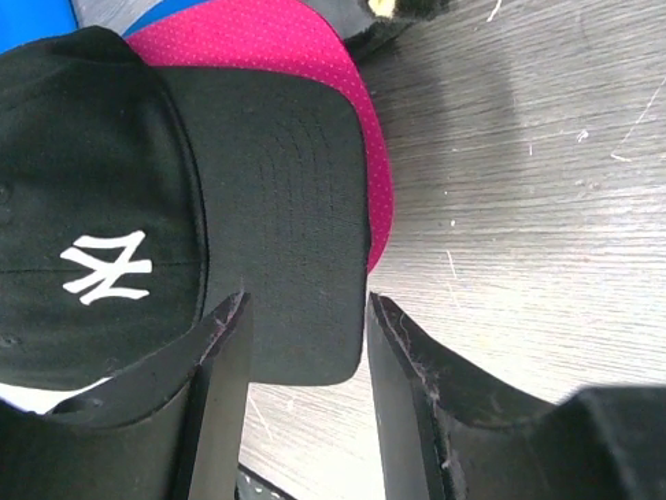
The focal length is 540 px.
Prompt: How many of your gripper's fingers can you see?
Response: Two fingers

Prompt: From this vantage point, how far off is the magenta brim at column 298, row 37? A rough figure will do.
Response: Around 26 centimeters.

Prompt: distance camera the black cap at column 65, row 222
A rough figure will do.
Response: Around 21 centimeters.

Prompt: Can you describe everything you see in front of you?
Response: A black cap with a white NY-style logo lies on a greyish wood-grain surface, with a magenta dotted brim showing from underneath it. There is something bright blue and something dark near the top edge. My two dark gripper fingers are at the bottom, on either side of the cap's front edge.

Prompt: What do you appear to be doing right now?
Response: I seem to be reaching with my gripper to pick up a piece of headwear by its brim.

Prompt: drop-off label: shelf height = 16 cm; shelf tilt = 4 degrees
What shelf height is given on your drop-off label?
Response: The label gives a shelf height of 16 cm.

